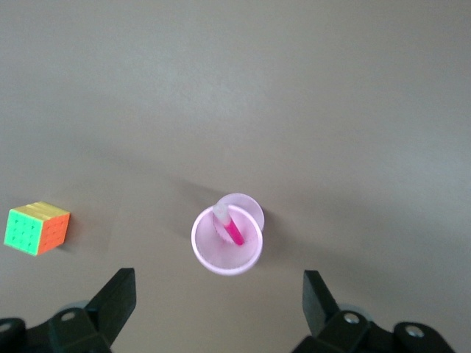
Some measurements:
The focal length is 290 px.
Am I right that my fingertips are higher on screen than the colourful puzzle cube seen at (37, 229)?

no

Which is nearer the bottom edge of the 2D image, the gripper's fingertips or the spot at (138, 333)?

the spot at (138, 333)

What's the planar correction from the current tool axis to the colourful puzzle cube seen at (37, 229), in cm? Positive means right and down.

-30.2, 3.9

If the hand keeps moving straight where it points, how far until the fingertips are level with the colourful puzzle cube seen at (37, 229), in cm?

27.3

